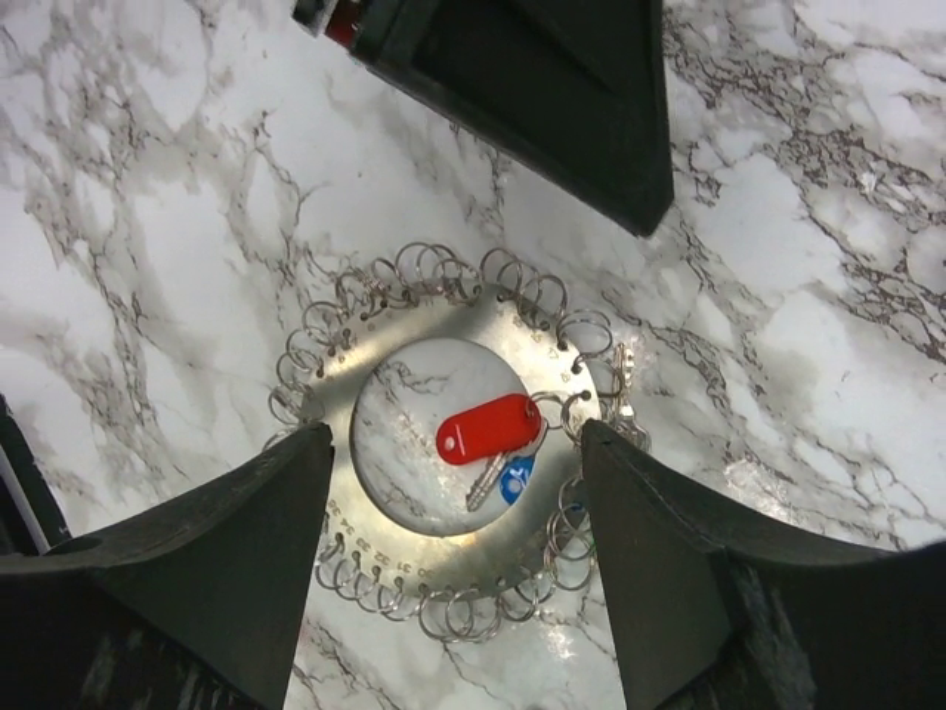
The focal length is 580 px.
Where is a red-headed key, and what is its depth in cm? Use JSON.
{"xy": [500, 425], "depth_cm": 24.6}
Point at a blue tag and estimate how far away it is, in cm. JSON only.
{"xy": [518, 472], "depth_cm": 24.7}
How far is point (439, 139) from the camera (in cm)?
27.1
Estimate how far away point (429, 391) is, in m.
0.262
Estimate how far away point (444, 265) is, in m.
0.265
